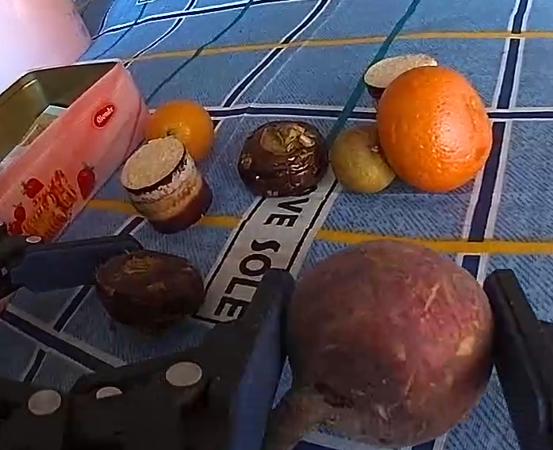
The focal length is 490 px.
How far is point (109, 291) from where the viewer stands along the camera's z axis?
0.162 meters

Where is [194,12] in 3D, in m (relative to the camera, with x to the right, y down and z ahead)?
(-0.085, -0.197, 0.430)

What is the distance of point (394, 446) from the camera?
95 mm

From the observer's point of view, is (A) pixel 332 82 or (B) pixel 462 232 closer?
(B) pixel 462 232

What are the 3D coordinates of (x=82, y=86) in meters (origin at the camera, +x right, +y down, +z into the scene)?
(-0.143, -0.092, 0.321)

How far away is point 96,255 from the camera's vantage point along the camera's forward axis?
19.0cm

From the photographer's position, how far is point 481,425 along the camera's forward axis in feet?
0.377

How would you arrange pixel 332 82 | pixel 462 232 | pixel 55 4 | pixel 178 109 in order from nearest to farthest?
pixel 462 232, pixel 178 109, pixel 332 82, pixel 55 4

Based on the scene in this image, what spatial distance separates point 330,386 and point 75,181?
209 millimetres

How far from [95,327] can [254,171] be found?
0.309ft

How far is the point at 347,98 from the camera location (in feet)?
0.808

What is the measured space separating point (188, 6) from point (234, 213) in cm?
31.8

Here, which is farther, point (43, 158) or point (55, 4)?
point (55, 4)

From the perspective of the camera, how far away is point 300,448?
130 millimetres

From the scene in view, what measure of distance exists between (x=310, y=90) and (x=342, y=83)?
18 mm

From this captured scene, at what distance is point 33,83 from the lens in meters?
0.357

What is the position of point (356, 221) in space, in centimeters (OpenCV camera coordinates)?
(3.0, -0.1, 18.4)

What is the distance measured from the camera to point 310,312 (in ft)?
0.324

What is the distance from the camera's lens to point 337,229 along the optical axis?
184 mm

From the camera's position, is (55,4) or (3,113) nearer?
(3,113)

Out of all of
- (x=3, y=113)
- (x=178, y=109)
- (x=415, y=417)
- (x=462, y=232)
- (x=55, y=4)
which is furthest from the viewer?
(x=55, y=4)

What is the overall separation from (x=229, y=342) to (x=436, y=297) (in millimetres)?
41

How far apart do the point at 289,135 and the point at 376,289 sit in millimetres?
119
